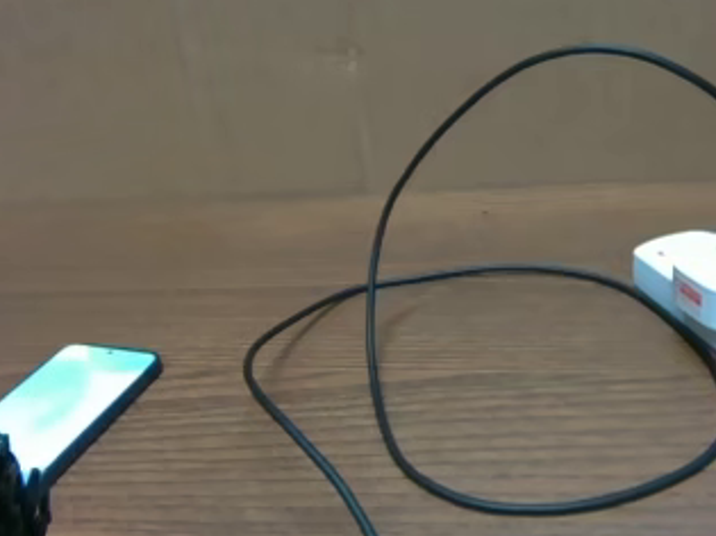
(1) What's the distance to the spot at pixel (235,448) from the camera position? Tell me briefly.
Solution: Its depth is about 38.8 centimetres.
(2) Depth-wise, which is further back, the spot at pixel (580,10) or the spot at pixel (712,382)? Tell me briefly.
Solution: The farther one is the spot at pixel (580,10).
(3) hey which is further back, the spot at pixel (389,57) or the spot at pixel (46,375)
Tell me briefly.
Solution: The spot at pixel (389,57) lies farther out.
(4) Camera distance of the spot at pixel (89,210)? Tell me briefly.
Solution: Roughly 71.4 centimetres.
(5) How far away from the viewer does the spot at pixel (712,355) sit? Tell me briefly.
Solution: 38.9 centimetres, roughly.
